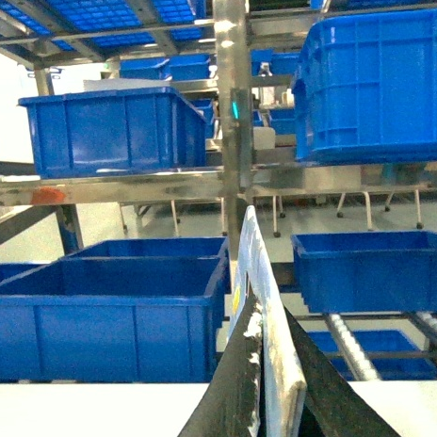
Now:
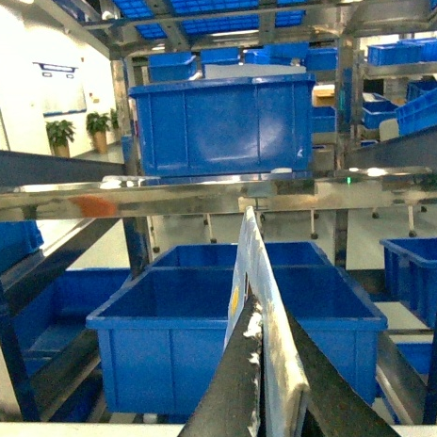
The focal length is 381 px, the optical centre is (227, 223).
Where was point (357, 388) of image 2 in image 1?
[192, 357]
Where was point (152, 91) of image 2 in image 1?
[36, 102]
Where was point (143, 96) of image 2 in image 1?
[30, 106]
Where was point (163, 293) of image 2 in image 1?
[72, 281]
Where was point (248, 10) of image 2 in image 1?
[136, 28]
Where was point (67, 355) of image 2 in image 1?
out of view
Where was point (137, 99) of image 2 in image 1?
[27, 108]
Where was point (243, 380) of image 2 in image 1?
on the gripper
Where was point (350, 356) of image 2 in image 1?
[184, 329]
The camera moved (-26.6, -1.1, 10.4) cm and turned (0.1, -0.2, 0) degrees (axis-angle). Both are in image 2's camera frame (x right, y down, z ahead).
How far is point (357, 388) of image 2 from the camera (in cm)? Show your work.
In image 1: (192, 357)
Lens distortion: small
With the camera's turn undone = (192, 357) rotated by (-0.1, 0.2, 0) degrees = (193, 358)
Shift in x = 193 - 357 = -164 px
Pixels from centre = 193 - 227 = -34 px
Depth = (focal length · move right - pixels from centre · move ahead) / shift = (381 · (-26.6) - (-34) · 10.4) / (-164) = (-10134.6 - (-353.6)) / (-164) = -9781 / (-164) = 59.6 cm
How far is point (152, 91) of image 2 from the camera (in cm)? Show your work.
In image 1: (36, 102)
Lens distortion: small
With the camera's turn undone = (36, 102) rotated by (-0.1, 0.2, 0) degrees = (38, 103)
Shift in x = 38 - 152 = -114 px
Pixels from centre = 38 - 227 = -189 px
Depth = (focal length · move right - pixels from centre · move ahead) / shift = (381 · (-26.6) - (-189) · 10.4) / (-114) = (-10134.6 - (-1965.6)) / (-114) = -8169 / (-114) = 71.7 cm
